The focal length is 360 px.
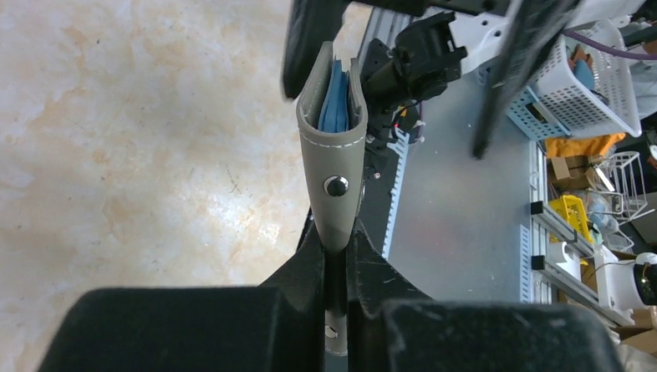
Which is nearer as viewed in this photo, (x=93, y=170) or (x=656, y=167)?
(x=93, y=170)

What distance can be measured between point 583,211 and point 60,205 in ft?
9.816

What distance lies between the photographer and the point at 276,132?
42.8 centimetres

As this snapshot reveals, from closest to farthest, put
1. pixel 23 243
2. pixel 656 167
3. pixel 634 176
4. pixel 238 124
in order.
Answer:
1. pixel 23 243
2. pixel 238 124
3. pixel 634 176
4. pixel 656 167

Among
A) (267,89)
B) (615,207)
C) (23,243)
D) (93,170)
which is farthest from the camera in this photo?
(615,207)

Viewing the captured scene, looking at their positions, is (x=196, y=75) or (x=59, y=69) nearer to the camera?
(x=59, y=69)

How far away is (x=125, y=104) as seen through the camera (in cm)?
33.4

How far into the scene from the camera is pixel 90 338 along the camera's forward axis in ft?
0.103

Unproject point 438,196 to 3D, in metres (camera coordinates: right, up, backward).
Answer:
(0.179, -0.016, -0.582)

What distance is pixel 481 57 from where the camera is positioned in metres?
0.412

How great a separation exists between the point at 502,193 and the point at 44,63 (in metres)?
0.726

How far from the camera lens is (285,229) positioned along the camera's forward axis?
0.405 meters

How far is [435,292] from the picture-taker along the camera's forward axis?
20.49 inches

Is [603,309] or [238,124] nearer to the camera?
[238,124]

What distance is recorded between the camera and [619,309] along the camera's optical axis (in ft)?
2.660

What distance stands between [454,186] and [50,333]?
1.817 ft

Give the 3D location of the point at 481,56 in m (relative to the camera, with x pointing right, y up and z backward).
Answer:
(0.177, 0.150, -0.410)

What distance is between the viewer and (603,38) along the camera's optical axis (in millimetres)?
861

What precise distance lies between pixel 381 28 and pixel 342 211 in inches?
22.62

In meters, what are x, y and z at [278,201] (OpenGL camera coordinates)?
(-0.056, -0.017, -0.408)

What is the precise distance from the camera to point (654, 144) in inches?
152.31

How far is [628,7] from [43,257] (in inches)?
22.80

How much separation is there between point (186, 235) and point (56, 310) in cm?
10.8
